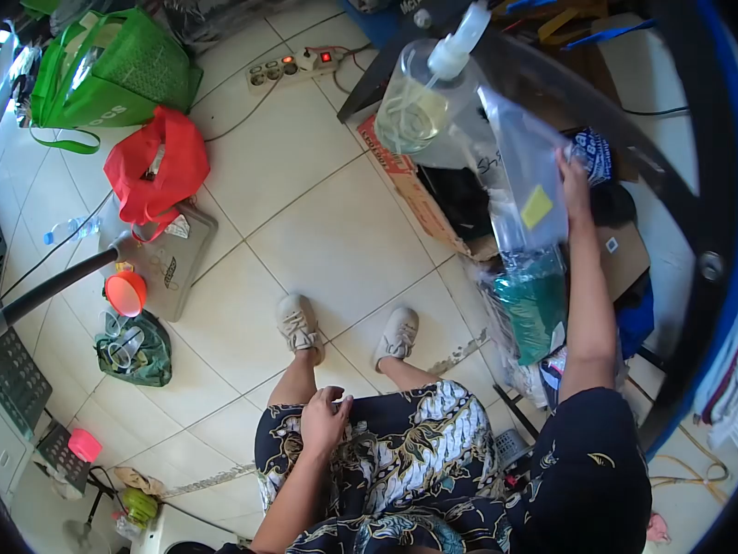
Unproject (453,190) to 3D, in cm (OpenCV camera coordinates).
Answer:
(19.5, -19.5, 60.6)

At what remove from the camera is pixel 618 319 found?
53.9cm

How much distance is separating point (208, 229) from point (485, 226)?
687mm

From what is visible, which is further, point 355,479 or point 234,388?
point 234,388

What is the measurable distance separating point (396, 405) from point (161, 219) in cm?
69.4

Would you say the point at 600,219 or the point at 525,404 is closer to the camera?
the point at 600,219

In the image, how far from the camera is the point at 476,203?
0.600 metres

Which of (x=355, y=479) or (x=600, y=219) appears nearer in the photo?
(x=355, y=479)

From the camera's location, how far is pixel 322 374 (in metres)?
0.995

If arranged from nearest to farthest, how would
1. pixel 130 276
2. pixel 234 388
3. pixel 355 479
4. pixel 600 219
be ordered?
pixel 355 479 → pixel 130 276 → pixel 600 219 → pixel 234 388

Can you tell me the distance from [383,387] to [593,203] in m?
0.905

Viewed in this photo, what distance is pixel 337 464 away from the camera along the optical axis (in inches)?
16.27

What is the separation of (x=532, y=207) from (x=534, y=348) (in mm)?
484

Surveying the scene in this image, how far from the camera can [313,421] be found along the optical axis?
16.06 inches

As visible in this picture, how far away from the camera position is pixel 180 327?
2.472 feet

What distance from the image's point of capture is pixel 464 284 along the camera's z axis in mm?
885

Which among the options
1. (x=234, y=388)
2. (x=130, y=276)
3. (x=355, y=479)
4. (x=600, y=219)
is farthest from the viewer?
(x=234, y=388)

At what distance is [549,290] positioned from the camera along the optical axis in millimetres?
548

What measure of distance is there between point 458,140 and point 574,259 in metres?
0.351

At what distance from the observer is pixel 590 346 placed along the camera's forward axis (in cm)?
27.4

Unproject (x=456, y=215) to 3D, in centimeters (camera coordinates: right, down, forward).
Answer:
(21.1, -14.6, 65.1)

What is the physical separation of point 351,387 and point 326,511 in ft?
2.081

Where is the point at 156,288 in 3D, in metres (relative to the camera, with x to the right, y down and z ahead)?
(-0.607, 0.040, 0.645)
